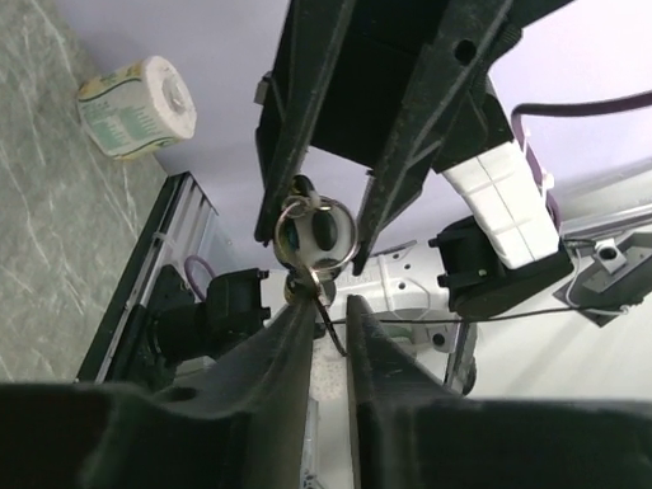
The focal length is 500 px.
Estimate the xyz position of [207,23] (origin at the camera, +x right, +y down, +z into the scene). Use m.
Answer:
(-0.150, -0.282, 0.638)

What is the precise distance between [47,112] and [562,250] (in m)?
0.528

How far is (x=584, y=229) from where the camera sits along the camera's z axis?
823 mm

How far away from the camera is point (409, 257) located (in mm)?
520

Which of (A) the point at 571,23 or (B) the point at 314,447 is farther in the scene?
(B) the point at 314,447

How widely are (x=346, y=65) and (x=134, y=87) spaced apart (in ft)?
1.413

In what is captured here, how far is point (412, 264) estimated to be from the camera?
51.4 cm

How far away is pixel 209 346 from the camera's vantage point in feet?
1.849

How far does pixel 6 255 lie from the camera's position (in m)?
0.428

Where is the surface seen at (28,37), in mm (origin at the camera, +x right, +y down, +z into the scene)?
(-308, -215, 525)

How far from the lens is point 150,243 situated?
25.41 inches

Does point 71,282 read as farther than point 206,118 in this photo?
No

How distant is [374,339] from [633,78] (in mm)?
790

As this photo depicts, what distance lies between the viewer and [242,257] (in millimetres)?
900

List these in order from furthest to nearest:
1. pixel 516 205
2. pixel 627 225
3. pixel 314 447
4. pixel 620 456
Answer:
pixel 314 447 → pixel 627 225 → pixel 516 205 → pixel 620 456

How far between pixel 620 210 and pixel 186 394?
93.5 cm

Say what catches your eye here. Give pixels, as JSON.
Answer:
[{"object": "key ring", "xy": [314, 233]}]

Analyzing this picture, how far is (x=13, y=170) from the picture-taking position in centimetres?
45.8
